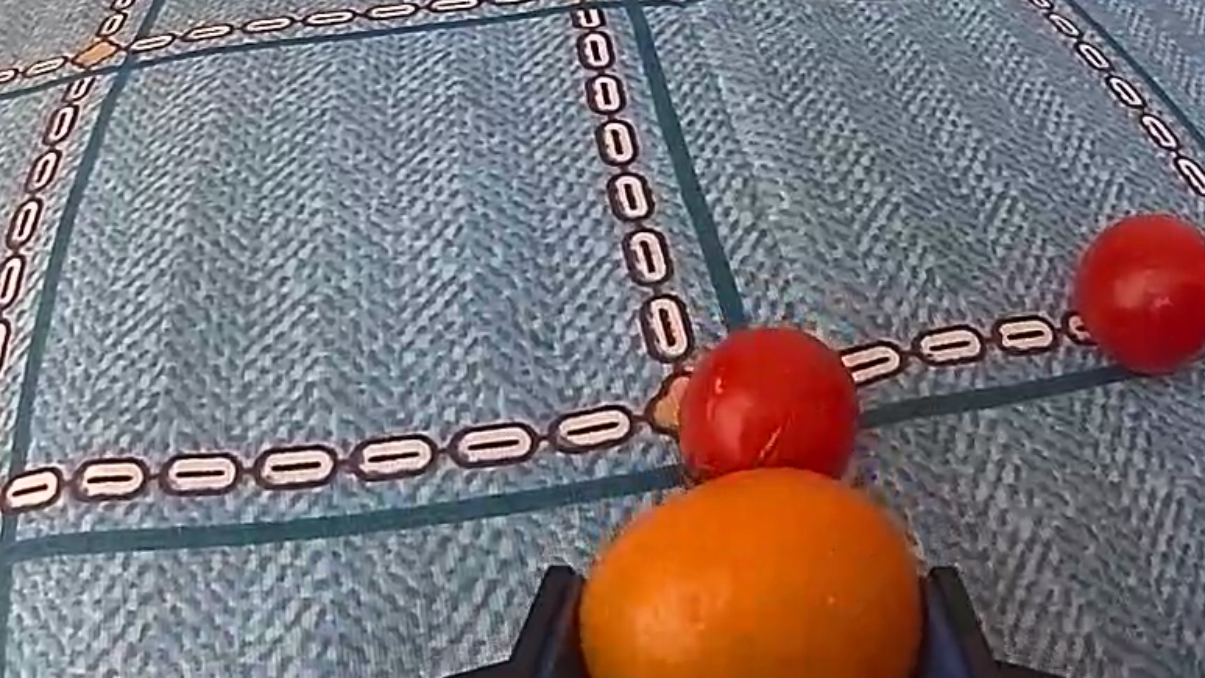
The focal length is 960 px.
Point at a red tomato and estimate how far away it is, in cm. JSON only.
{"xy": [767, 404], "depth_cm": 13.2}
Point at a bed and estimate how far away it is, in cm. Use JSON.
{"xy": [257, 271], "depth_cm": 15.9}
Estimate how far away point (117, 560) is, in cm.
12.0
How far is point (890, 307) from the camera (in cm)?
16.8
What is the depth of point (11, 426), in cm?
13.0
